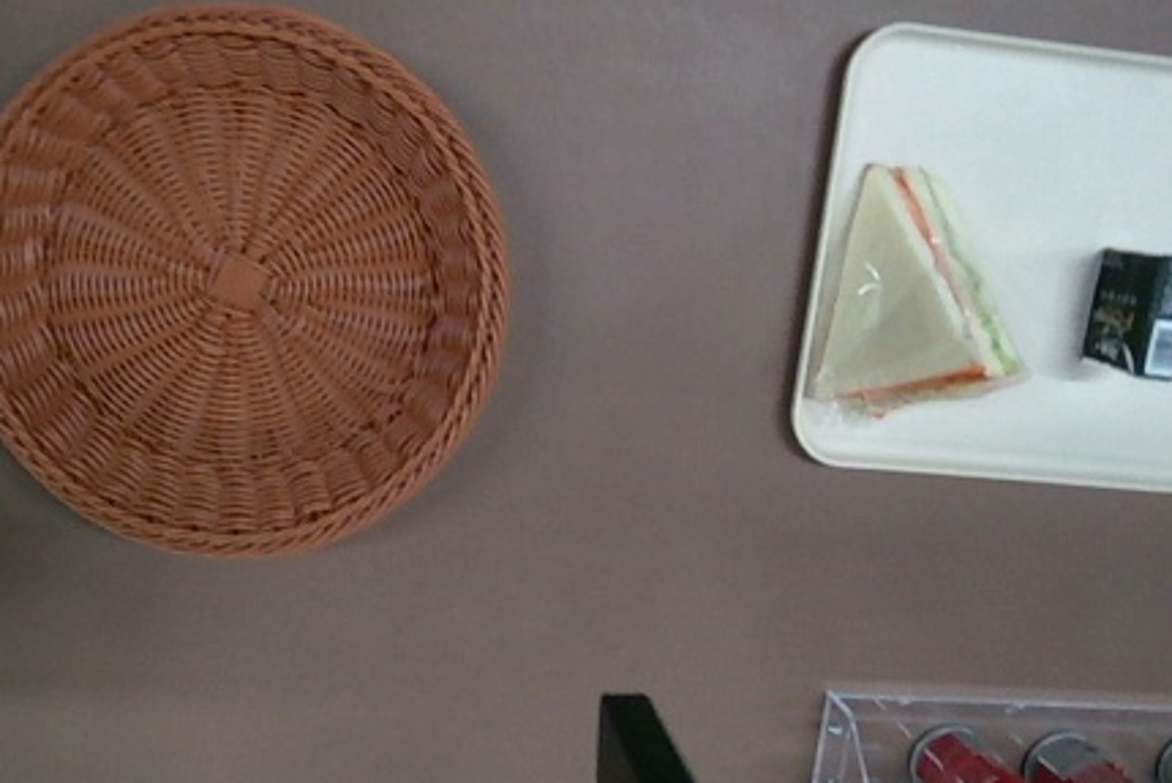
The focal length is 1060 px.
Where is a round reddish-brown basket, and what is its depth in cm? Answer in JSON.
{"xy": [227, 255], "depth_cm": 59.4}
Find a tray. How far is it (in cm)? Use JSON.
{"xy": [1075, 154], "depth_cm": 63.9}
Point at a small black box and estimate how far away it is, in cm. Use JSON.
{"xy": [1135, 331], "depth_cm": 62.3}
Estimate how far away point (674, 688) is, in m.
0.679
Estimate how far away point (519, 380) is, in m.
0.636
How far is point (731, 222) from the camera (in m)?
0.631
